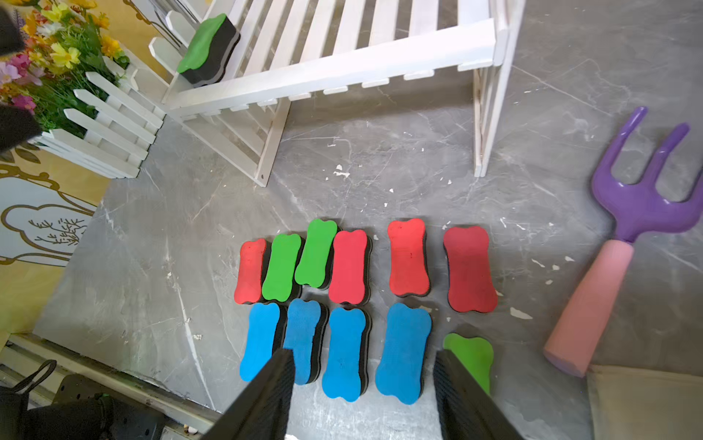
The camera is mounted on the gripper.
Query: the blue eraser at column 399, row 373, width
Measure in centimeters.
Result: About 3.4 cm.
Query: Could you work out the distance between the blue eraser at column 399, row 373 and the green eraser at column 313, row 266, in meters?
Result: About 0.125 m, straight-line.
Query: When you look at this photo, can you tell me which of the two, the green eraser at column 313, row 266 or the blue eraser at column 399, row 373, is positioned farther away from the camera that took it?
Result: Farther: the green eraser
